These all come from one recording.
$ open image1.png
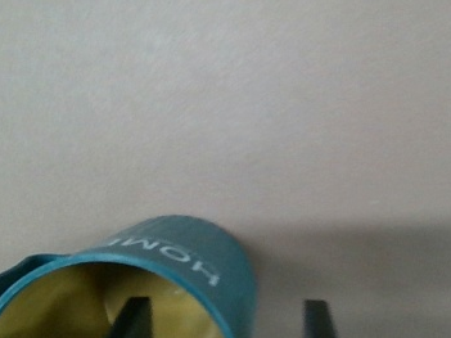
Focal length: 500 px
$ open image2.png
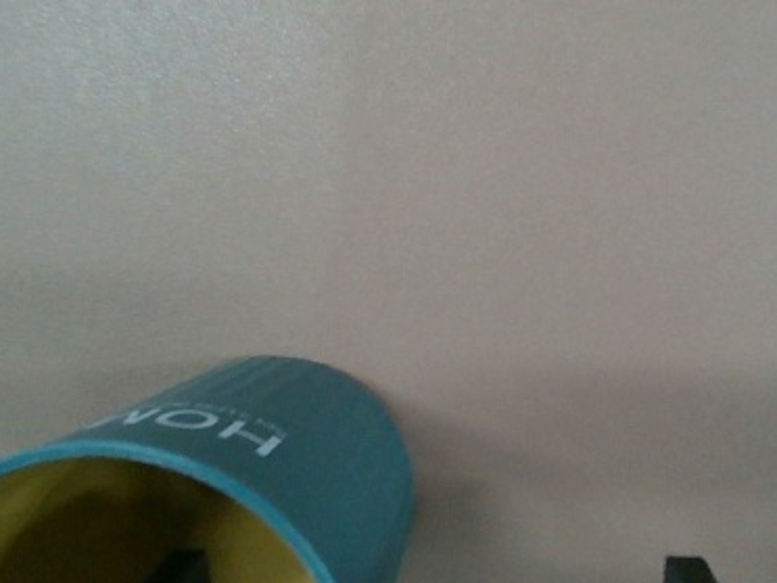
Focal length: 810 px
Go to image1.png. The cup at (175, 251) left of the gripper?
yes
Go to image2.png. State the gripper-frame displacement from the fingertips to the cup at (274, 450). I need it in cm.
left by 3.3; up by 2.8; back by 0.3
